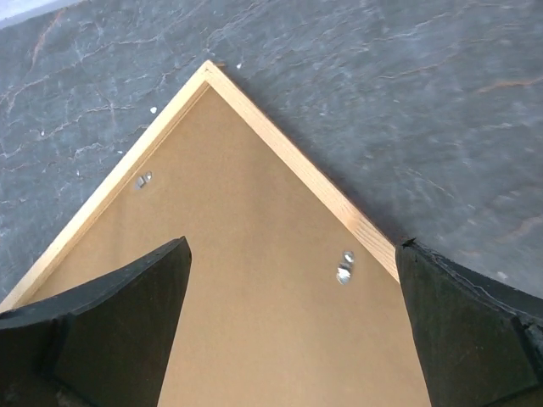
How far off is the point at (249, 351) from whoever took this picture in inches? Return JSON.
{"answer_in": 11.5}
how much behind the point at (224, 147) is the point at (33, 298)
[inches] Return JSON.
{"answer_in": 3.1}
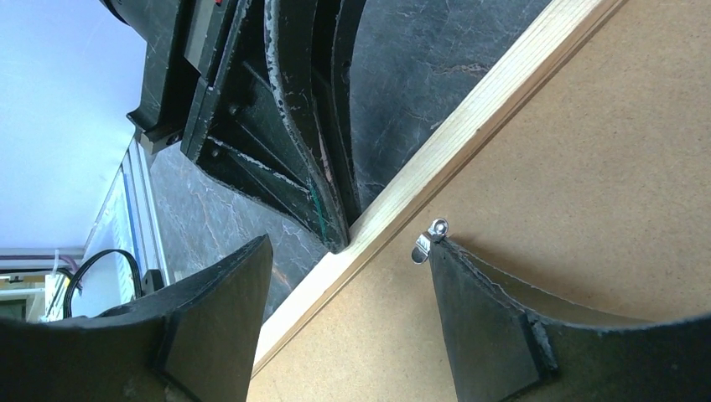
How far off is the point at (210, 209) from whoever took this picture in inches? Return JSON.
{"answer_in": 12.5}
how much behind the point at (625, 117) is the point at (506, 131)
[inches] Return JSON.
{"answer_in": 0.8}
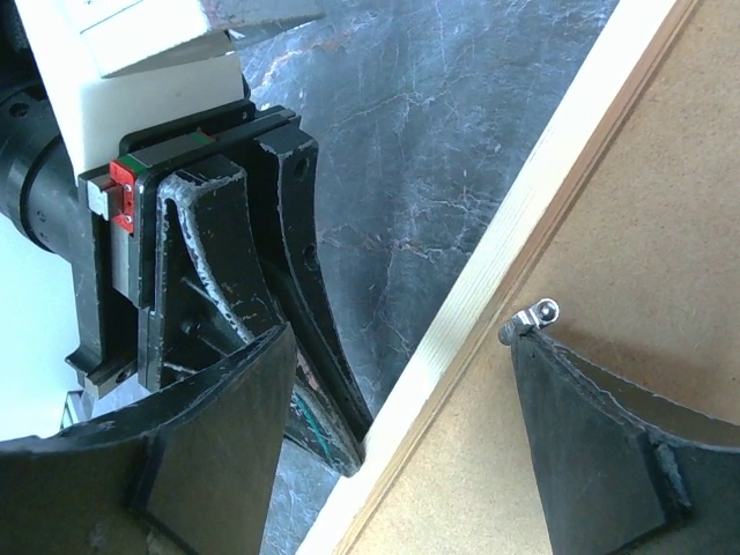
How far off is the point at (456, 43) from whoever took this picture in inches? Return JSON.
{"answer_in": 7.5}
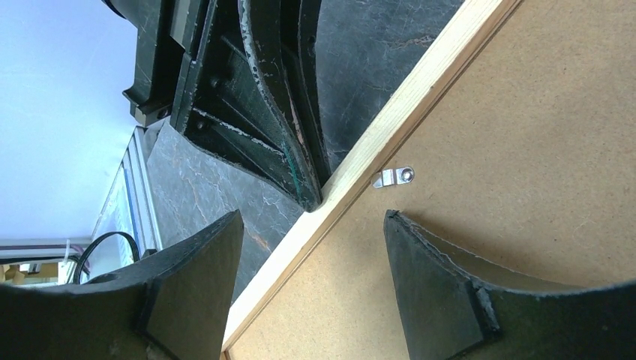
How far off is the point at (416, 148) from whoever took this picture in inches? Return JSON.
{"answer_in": 5.8}
